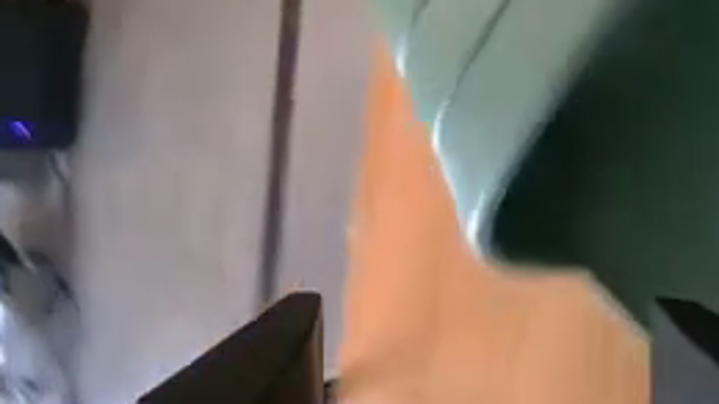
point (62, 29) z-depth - 112.2 in
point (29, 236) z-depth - 130.0 in
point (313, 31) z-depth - 78.8 in
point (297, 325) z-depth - 3.7 in
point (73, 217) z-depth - 119.7 in
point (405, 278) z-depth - 11.4 in
